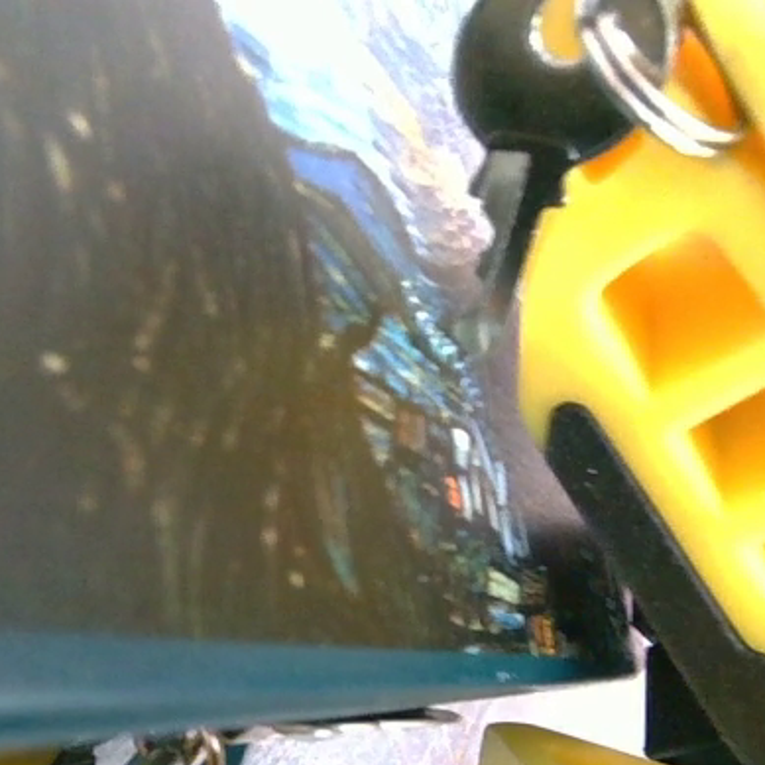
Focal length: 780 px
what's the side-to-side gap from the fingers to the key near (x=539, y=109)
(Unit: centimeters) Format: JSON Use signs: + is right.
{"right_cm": 1.8}
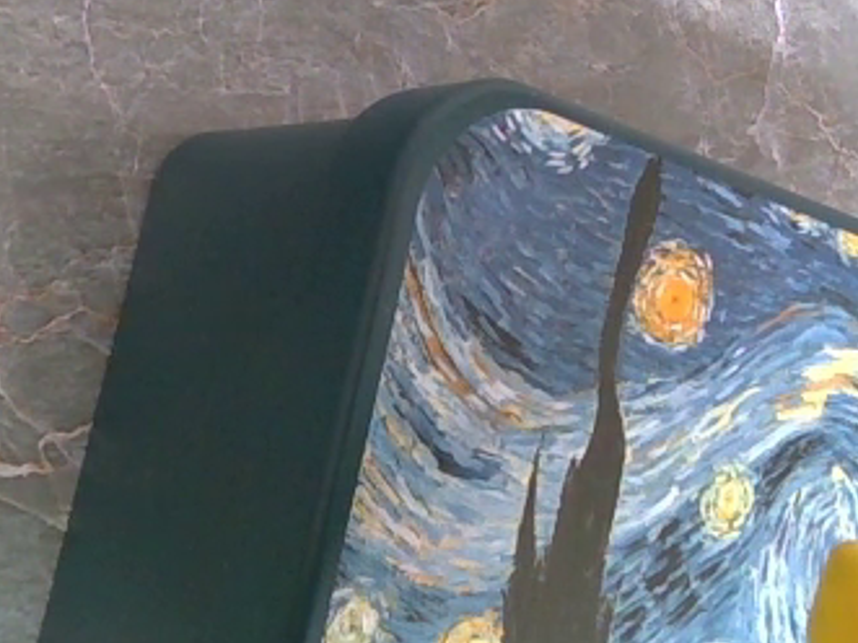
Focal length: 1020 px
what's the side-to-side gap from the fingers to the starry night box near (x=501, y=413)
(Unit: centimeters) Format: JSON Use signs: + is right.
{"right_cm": 2.0}
